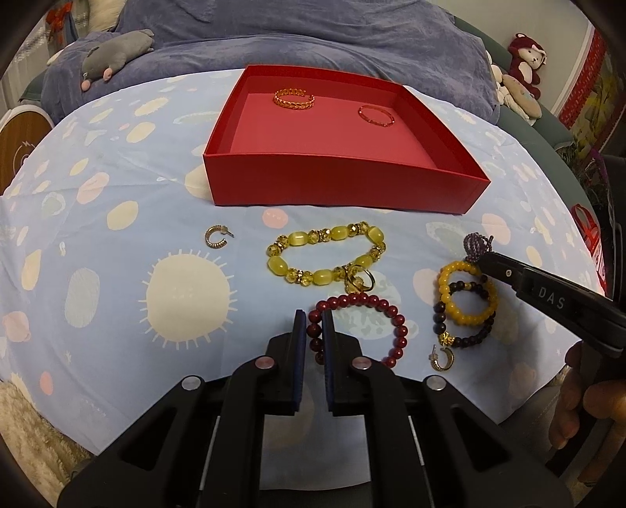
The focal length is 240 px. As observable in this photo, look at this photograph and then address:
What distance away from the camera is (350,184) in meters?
0.17

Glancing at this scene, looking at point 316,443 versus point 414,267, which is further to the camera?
point 414,267

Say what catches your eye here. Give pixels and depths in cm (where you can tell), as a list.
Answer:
- dark bracelet (471,340)
- tabletop (117,297): 12.4 cm
- red bracelet (360,301)
- gold chain ring (294,97)
- thin red bangle (376,115)

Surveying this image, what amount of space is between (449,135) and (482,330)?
8.22 inches

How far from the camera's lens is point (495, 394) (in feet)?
0.40

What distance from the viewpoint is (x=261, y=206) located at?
18.2 cm

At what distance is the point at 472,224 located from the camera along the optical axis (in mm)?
212

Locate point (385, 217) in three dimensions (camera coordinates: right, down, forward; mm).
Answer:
(60, -31, 195)

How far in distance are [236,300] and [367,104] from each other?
0.35 m

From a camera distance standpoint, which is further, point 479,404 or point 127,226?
point 127,226

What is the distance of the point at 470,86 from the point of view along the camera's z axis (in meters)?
0.83

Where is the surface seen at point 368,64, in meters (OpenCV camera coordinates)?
(0.214, -0.737, 0.702)

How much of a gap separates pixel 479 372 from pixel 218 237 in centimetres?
21.8

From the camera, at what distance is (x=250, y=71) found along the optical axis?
0.26 metres

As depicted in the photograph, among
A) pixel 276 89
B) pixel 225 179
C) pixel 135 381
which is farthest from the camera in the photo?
pixel 276 89

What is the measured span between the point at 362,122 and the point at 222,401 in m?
0.33

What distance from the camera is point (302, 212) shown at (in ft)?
0.60

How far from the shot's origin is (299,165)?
149 mm
